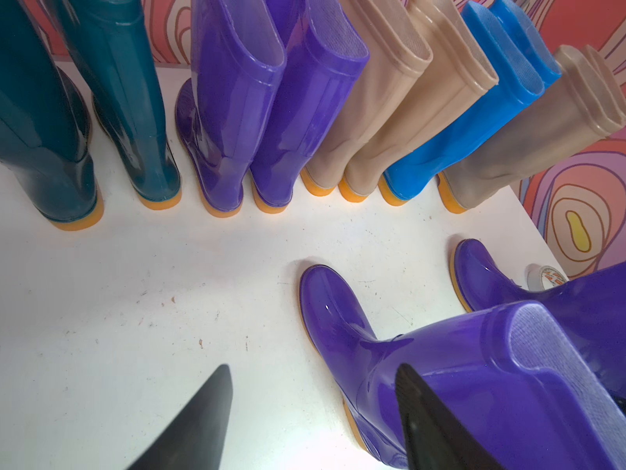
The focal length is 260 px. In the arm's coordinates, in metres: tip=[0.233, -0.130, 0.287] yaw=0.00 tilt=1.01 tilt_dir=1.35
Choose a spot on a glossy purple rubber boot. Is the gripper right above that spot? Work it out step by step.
Glossy purple rubber boot: at (618, 310)
Spot straight below the gripper: (240, 384)
Offset right in the picture ≈ 0.406 m
Offset up in the picture ≈ 0.071 m
Picture right, in the arm's axes = (cos(yaw), sin(yaw)) = (cos(0.00), sin(0.00)) = (1.000, 0.000)
Picture up, in the arm's axes = (-sin(yaw), cos(yaw)) = (0.000, 1.000)
Move = offset right * picture right + offset up * picture up = 0.406 * (1.000, 0.000) + 0.071 * (0.000, 1.000) = (0.406, 0.071) m
Goal = tip + move = (0.233, -0.130) + (0.406, 0.071) = (0.639, -0.059) m
Length of the move = sqrt(0.406^2 + 0.071^2) = 0.412 m
Lined up (within 0.02 m)? 0.412 >= 0.02, so no
